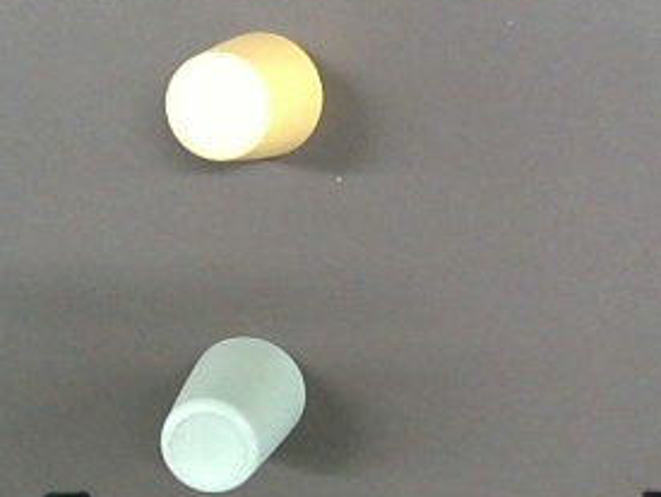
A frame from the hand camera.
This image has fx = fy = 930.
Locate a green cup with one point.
(231,416)

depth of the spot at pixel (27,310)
0.630 meters

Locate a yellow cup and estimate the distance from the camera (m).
(241,99), 0.486 meters

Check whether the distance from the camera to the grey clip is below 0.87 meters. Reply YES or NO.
no grey clip visible

